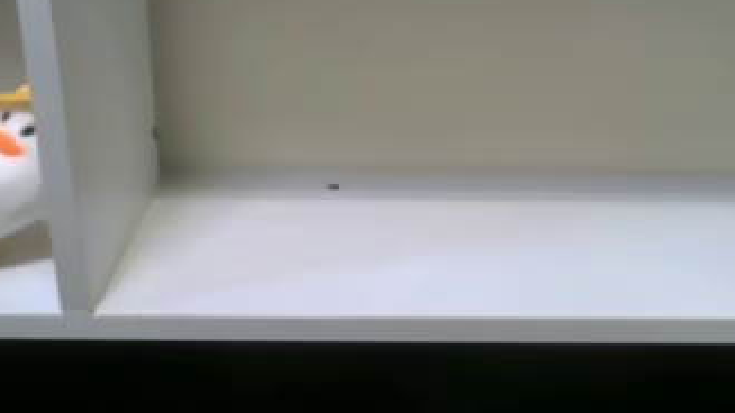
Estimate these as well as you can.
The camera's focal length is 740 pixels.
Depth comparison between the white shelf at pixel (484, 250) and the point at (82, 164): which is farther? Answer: The white shelf at pixel (484, 250).
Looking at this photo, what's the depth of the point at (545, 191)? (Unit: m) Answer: 0.466 m.
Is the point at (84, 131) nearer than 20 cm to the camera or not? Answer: No.
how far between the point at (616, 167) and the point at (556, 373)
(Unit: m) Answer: 0.158 m.
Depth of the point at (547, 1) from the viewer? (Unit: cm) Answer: 46.0 cm.
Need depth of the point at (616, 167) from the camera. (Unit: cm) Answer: 50.4 cm.
